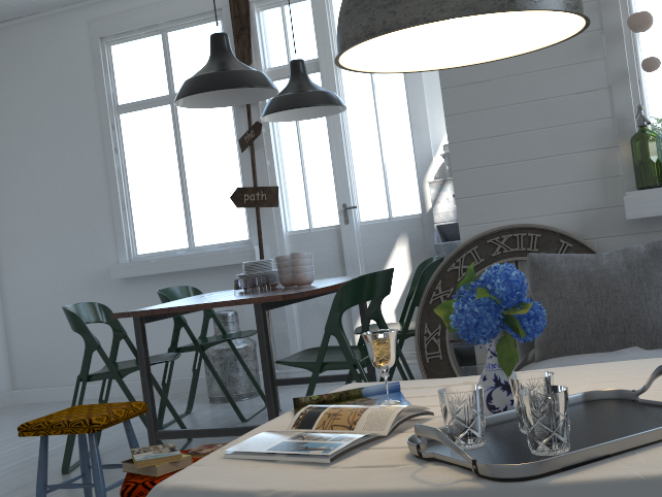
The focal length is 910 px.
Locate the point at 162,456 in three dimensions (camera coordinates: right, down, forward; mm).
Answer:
(-491, 606, 2684)

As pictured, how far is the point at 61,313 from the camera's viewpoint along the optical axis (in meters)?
8.76

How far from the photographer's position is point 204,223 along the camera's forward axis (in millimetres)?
8193

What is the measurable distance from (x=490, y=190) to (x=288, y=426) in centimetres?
273

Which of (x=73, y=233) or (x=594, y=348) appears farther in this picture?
(x=73, y=233)

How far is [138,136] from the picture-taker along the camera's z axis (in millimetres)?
8404

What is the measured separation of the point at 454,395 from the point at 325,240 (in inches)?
234

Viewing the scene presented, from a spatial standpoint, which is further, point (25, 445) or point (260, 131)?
point (260, 131)

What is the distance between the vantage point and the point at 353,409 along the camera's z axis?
7.19ft

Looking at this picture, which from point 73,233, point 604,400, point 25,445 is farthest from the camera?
point 73,233

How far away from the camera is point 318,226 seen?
7786mm

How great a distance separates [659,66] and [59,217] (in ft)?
19.8

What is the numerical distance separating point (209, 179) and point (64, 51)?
193cm

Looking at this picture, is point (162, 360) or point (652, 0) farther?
point (162, 360)

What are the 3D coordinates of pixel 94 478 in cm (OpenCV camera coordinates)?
(-100, 98, 392)

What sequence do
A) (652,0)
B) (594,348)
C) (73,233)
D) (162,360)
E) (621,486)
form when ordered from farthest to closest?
(73,233) → (162,360) → (652,0) → (594,348) → (621,486)

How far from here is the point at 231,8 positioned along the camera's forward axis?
784cm

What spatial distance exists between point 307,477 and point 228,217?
6.39 metres

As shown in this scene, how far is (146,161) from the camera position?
27.5ft

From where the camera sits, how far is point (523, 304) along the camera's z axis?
2075 mm

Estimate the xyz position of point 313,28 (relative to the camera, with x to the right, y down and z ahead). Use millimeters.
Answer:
(-143, -1859, 7699)

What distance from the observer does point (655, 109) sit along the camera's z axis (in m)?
4.52

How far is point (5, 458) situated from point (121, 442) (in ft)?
2.57
